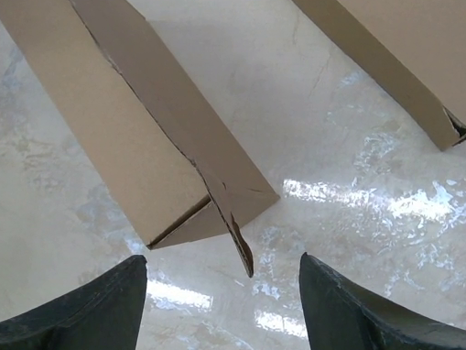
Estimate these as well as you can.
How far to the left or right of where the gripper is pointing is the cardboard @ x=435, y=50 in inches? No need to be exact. Right 7 in
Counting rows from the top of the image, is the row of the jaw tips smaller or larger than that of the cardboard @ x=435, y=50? Larger
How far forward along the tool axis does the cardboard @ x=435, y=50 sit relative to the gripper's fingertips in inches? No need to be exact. 8 in
